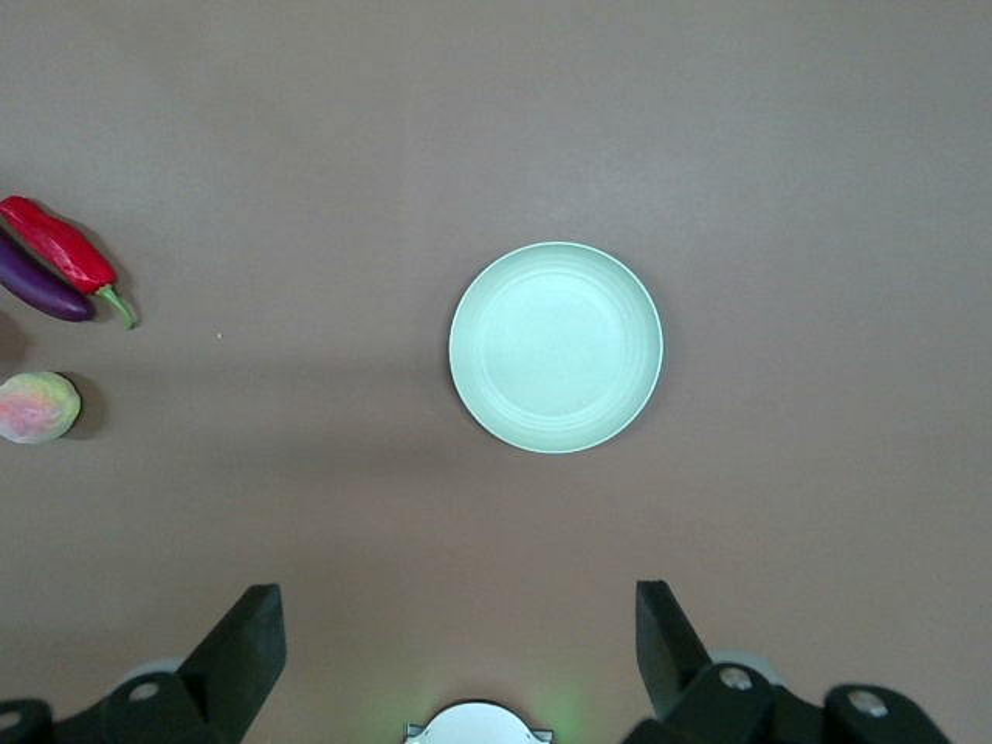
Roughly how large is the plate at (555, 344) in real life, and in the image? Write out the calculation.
Real size ~ 22.5 cm
Edges: (450, 347), (662, 347)
Apparent size = 662 - 450 = 212 px
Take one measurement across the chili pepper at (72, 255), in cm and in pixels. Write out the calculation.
Real size ~ 4.1 cm
Edges: (60, 270), (87, 240)
Apparent size = sqrt((87 - 60)**2 + (270 - 240)**2) = 40 px
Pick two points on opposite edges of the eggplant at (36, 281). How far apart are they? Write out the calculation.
Real size ~ 3.9 cm
Edges: (21, 300), (46, 270)
Apparent size = sqrt((46 - 21)**2 + (300 - 270)**2) = 39 px
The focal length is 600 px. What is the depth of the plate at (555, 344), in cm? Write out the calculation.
Distance = focal length * real size / apparent size = 600 * 22.5 / 212 = 63.7 cm
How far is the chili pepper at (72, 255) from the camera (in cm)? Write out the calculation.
Distance = focal length * real size / apparent size = 600 * 4.1 / 40 = 61.5 cm
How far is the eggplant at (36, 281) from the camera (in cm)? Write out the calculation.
Distance = focal length * real size / apparent size = 600 * 3.9 / 39 = 60.0 cm
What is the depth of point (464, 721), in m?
0.713
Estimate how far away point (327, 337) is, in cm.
65.8
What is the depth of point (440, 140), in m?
0.622
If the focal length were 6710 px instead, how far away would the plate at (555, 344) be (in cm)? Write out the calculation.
Distance = focal length * real size / apparent size = 6710 * 22.5 / 212 = 712.1 cm
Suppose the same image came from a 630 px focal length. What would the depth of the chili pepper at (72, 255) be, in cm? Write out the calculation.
Distance = focal length * real size / apparent size = 630 * 4.1 / 40 = 64.6 cm
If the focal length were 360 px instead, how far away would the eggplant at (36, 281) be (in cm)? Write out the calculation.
Distance = focal length * real size / apparent size = 360 * 3.9 / 39 = 36.0 cm
